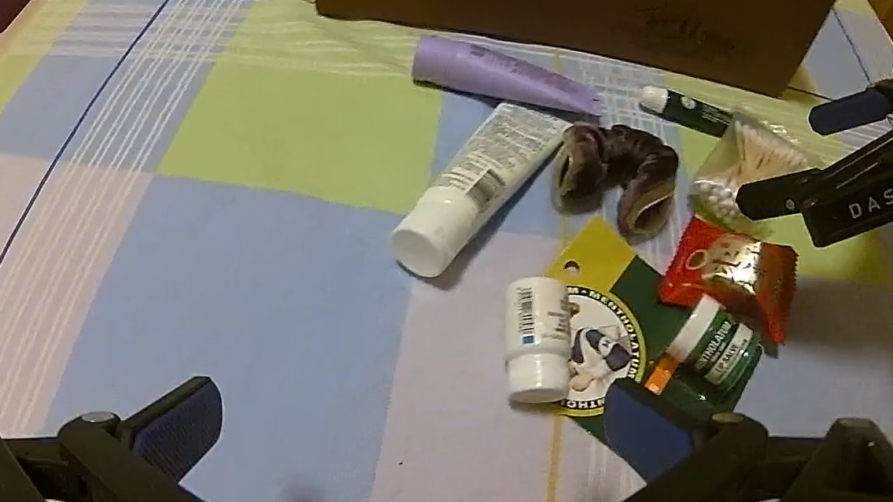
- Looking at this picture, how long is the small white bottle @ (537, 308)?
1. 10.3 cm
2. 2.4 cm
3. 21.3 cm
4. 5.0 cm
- 4
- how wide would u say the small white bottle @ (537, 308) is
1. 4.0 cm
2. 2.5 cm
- 2
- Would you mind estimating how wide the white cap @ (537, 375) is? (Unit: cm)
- 2.4 cm.
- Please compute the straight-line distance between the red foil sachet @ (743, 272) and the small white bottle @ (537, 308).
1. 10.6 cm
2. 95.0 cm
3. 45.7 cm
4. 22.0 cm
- 1
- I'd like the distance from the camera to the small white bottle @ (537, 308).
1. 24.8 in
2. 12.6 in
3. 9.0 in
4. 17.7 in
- 3
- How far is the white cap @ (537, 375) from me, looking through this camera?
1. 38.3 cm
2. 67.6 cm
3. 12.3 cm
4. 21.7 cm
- 4
